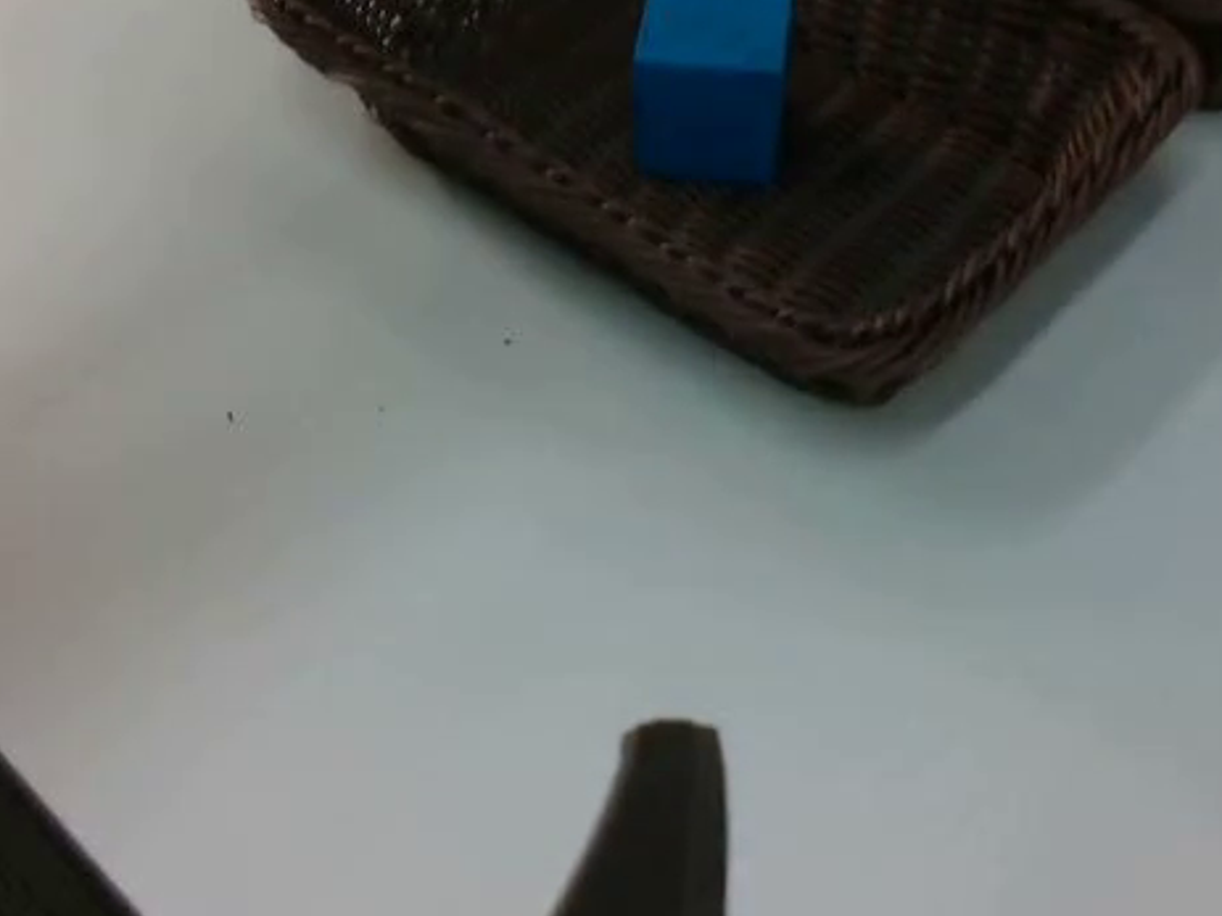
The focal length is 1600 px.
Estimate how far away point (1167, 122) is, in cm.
49.9
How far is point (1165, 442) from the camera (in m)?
0.495
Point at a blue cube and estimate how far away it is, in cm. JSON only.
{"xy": [713, 43], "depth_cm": 53.0}
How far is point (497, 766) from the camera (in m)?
0.427
